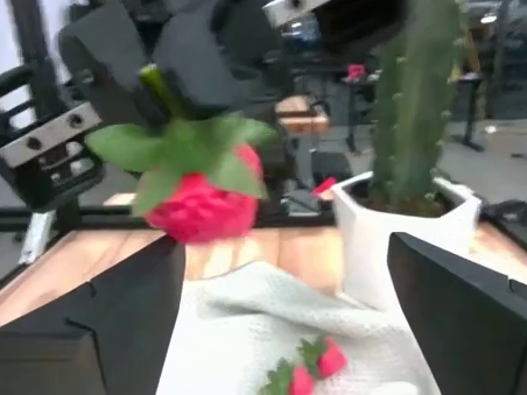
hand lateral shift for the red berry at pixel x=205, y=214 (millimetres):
left 24
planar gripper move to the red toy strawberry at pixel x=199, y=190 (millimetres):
left 25, then up 23
